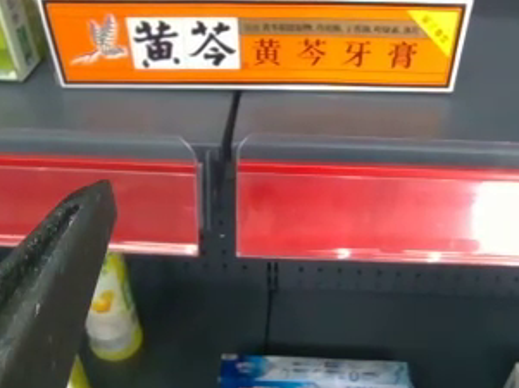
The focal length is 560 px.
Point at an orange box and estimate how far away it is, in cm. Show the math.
Position in the image: (226, 30)
Edge pixels: (47, 28), (464, 32)
Apparent size = √((464 - 47)² + (32 - 28)²) = 417 px
Actual size ≈ 18.8 cm
Distance = focal length · actual size / apparent size = 560 · 18.8 / 417 = 25.2 cm
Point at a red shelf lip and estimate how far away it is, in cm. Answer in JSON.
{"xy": [321, 211], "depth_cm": 24.3}
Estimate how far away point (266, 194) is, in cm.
24.1
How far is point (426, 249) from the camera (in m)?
0.25
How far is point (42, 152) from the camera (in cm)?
23.7
